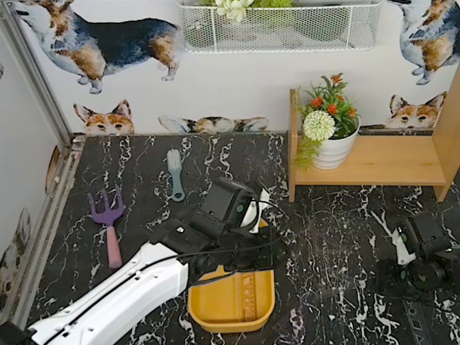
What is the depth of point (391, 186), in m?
1.132
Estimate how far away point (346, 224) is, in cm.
105.6
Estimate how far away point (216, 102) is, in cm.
120.5
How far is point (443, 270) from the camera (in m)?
0.690
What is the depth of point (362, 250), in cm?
101.7
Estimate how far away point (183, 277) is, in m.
0.563
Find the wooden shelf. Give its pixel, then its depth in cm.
(376, 160), 107.9 cm
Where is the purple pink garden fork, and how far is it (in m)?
(108, 213), 1.081 m
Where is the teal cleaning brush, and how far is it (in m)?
(174, 158), 1.179 m
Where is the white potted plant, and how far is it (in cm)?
(334, 151), 98.8 cm
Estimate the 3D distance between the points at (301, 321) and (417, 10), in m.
0.713
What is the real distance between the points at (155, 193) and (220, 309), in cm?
34.4
